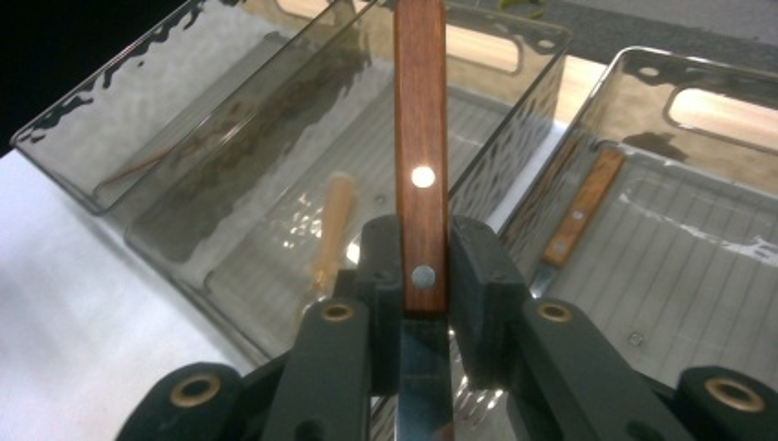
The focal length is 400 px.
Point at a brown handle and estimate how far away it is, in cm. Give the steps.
Pixel: (419, 22)
Edges: (397, 158), (446, 158)
Span in the image = 446 - 397 = 49 px
Real span: about 1.1 cm
Depth = focal length * real span / span in the image = 400 * 1.1 / 49 = 9.0 cm
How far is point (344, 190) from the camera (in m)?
0.293
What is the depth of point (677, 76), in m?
0.225
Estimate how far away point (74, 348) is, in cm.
29.0
